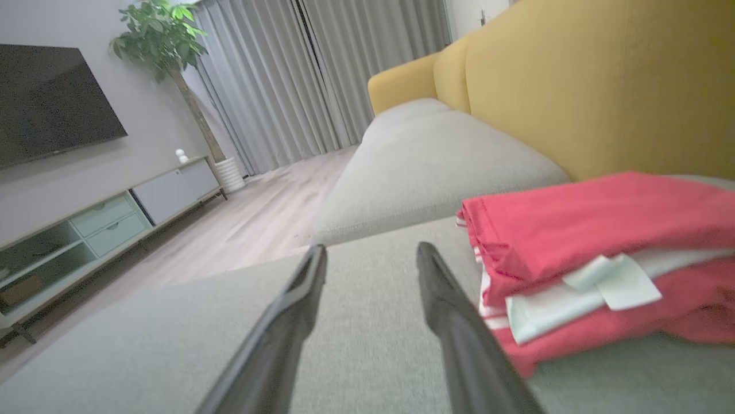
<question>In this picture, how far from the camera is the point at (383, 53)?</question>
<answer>approx. 126.7 inches</answer>
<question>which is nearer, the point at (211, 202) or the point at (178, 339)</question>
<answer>the point at (178, 339)</answer>
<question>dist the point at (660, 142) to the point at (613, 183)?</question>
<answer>approx. 13.0 inches</answer>
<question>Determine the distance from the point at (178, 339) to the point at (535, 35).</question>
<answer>approx. 33.6 inches</answer>
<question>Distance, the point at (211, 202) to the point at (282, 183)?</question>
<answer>approx. 36.5 inches</answer>
